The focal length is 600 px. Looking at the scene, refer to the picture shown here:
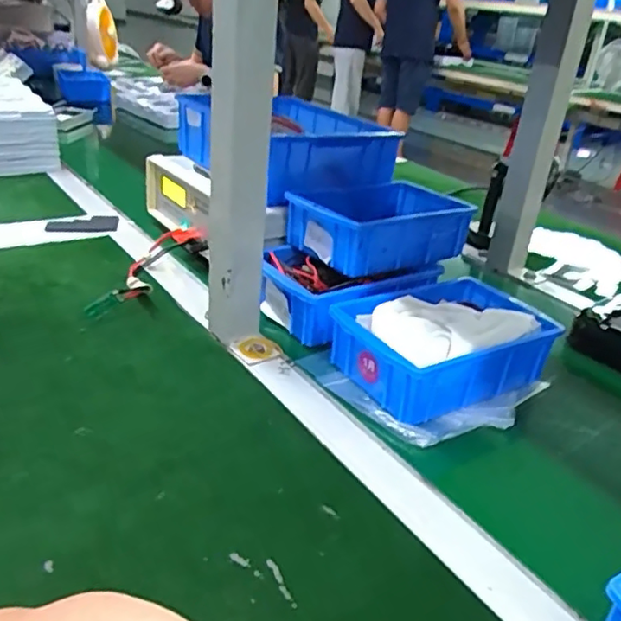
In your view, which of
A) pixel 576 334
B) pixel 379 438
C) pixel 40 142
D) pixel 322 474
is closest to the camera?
pixel 322 474

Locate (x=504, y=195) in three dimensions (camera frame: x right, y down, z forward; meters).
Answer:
(0.274, -0.162, 0.851)

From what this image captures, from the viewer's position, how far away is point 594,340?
68.0cm

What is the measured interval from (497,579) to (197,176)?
61.7cm

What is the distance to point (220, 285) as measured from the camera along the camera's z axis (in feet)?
1.955

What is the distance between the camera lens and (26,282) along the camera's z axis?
69.7 cm

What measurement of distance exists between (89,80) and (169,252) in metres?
1.066

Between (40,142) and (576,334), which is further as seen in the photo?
(40,142)

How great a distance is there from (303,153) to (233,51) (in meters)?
0.211

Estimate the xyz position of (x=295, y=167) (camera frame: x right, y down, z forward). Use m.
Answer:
(-0.017, -0.165, 0.693)

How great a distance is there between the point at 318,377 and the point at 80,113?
1.119 metres

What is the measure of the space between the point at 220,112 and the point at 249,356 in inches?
9.06

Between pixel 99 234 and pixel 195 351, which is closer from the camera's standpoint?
pixel 195 351

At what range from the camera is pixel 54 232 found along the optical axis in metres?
0.836

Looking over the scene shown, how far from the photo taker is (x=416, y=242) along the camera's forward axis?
66.8cm

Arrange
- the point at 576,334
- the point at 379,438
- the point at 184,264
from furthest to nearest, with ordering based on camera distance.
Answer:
the point at 184,264 → the point at 576,334 → the point at 379,438

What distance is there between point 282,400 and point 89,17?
1897mm

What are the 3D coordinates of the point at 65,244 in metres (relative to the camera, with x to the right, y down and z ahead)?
(-0.337, -0.091, 0.829)

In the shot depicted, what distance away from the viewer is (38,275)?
0.715 metres

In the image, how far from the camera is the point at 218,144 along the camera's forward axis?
0.565 metres

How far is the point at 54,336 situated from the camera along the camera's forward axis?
0.598 meters

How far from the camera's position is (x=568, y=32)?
714mm
